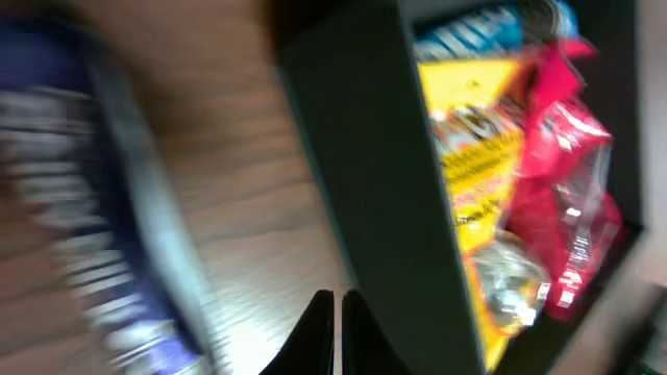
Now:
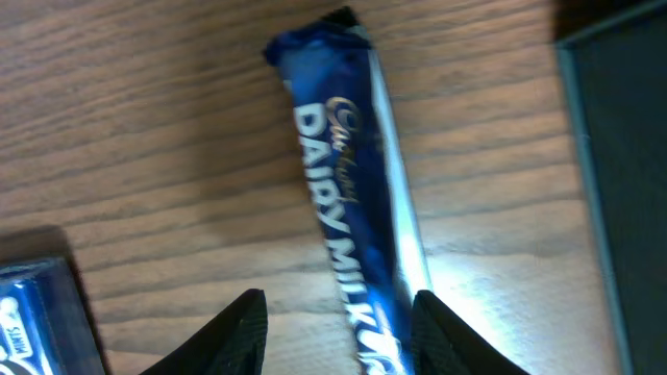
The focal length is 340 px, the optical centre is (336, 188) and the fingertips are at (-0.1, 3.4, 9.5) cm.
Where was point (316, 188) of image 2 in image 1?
[54, 183]
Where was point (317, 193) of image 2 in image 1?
[55, 189]
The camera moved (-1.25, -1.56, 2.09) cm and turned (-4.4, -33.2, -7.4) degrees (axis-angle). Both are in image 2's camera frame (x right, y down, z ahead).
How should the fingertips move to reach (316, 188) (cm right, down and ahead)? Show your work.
In image 1: (54, 183)
Lens distortion: small
With the camera's turn undone = (54, 183) rotated by (4.4, 33.2, 7.4) degrees = (300, 143)
Shift in y = 143 − 188 = -45 px
Pixels from centre = 143 − 188 = -45 px
Depth = (focal length × move down − pixels from centre × move ahead) ÷ shift = (340 × (-1.56) − (-45) × 2.09) ÷ (-45) = (-530.4 − (-94.05)) ÷ (-45) = -436.35 ÷ (-45) = 9.7 cm
Right of the camera = (x − centre x) × depth ÷ focal length = (316 − 336) × 9.7 ÷ 340 = -0.6 cm
Down from the camera = (y − centre y) × depth ÷ focal length = (188 − 188) × 9.7 ÷ 340 = 0.0 cm
Offset = (right, down, depth) − fingertips = (-0.6, 0.0, 9.7) − (-0.1, 3.4, 9.5) = (-0.5, -3.4, 0.2) cm
If I closed now, would that point be between the fingertips? no
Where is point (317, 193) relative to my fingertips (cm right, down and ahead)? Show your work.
In image 1: (55, 189)
Lens distortion: small
With the camera's turn undone = (55, 189) rotated by (4.4, 33.2, 7.4) degrees = (300, 148)
Shift in y = 148 − 193 = -45 px
Pixels from centre = 148 − 188 = -40 px
Depth = (focal length × move down − pixels from centre × move ahead) ÷ shift = (340 × (-1.56) − (-40) × 2.09) ÷ (-45) = (-530.4 − (-83.6)) ÷ (-45) = -446.8 ÷ (-45) = 9.9 cm
Right of the camera = (x − centre x) × depth ÷ focal length = (317 − 336) × 9.9 ÷ 340 = -0.6 cm
Down from the camera = (y − centre y) × depth ÷ focal length = (193 − 188) × 9.9 ÷ 340 = 0.1 cm
Offset = (right, down, depth) − fingertips = (-0.6, 0.1, 9.9) − (-0.1, 3.4, 9.5) = (-0.5, -3.3, 0.4) cm
If I closed now, would that point be between the fingertips? no
